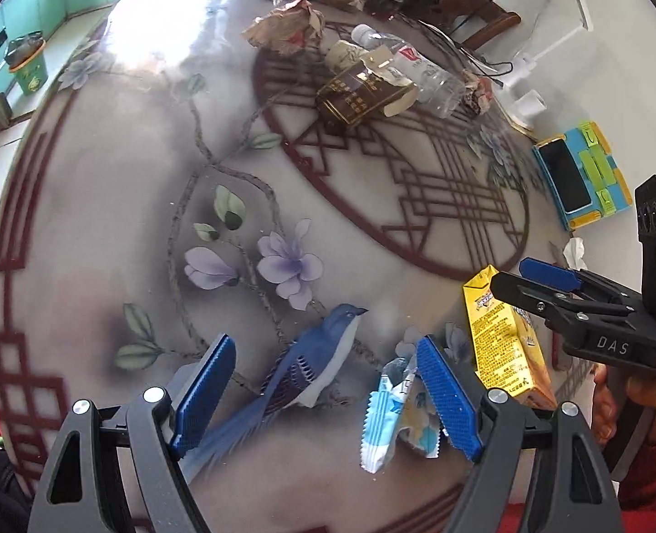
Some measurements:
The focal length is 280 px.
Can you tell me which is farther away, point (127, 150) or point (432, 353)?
point (127, 150)
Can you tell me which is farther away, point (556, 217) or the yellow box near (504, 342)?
point (556, 217)
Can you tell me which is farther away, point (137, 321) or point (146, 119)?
point (146, 119)
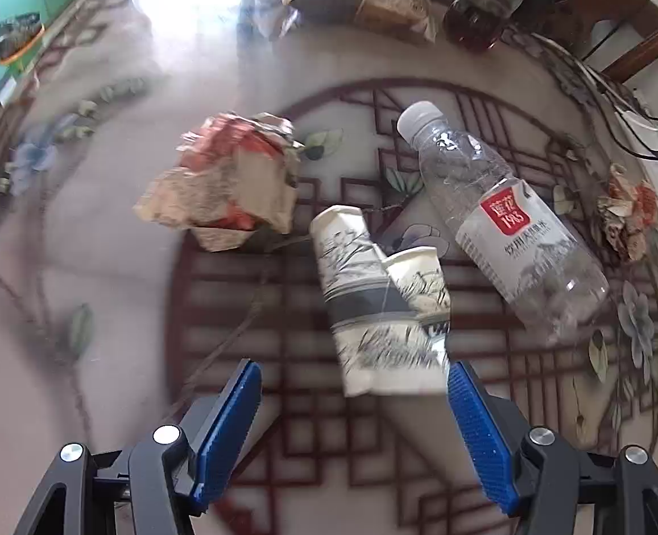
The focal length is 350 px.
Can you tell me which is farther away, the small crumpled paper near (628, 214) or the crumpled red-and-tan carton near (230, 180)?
the small crumpled paper
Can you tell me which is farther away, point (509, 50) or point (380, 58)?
point (509, 50)
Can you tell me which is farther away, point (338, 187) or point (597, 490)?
point (338, 187)
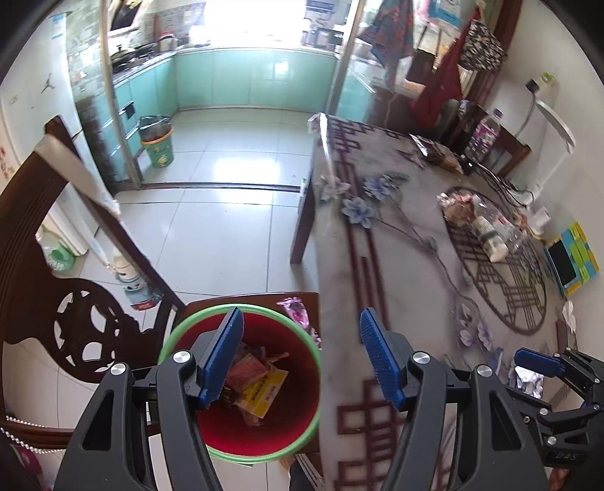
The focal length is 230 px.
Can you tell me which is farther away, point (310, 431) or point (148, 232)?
point (148, 232)
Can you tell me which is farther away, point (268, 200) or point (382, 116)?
point (268, 200)
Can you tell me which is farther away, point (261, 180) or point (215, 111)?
point (215, 111)
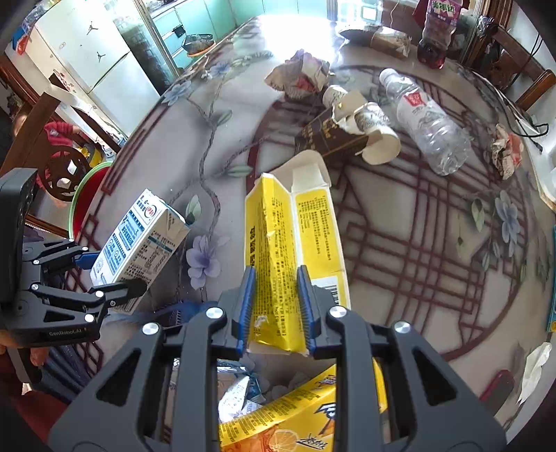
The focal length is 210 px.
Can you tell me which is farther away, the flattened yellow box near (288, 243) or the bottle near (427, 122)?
the bottle
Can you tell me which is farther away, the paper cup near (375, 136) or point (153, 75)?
point (153, 75)
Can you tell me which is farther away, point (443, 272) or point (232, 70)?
point (232, 70)
